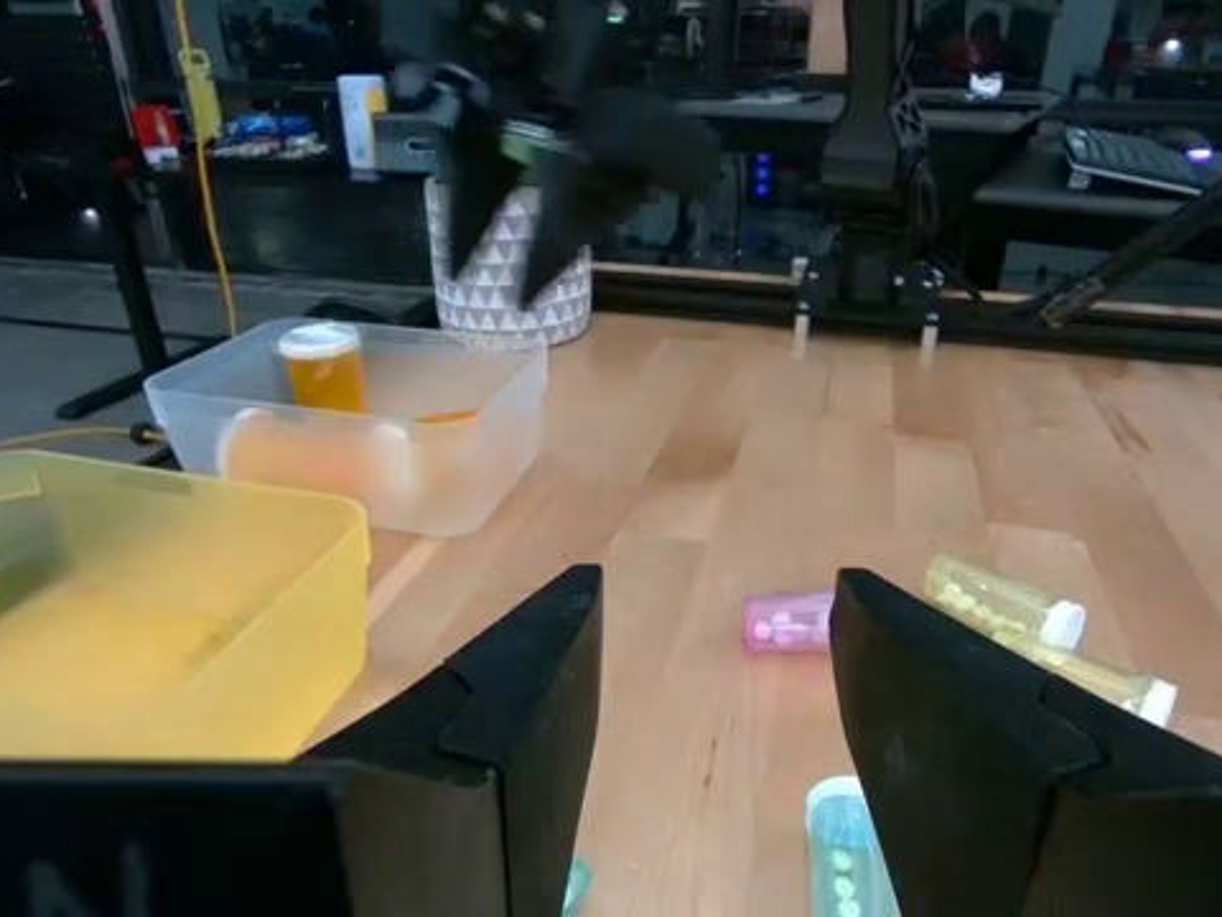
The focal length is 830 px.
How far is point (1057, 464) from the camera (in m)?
0.50
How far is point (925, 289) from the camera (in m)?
0.71
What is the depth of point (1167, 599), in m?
0.38
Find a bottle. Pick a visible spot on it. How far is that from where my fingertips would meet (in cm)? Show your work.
Where the fingertips would meet: pixel (722, 610), depth ≈ 11.0 cm
Bottle: pixel (986, 599), depth ≈ 36.2 cm
Forward = object depth - fingertip depth = 36.2 - 11.0 = 25.2 cm
Right of the fingertips ≈ 14.0 cm
Down from the fingertips ≈ 4.0 cm
Total distance = sqrt(forward^2 + right^2 + down^2) = sqrt(25.2^2 + 14.0^2 + 4.0^2) = 29.1 cm
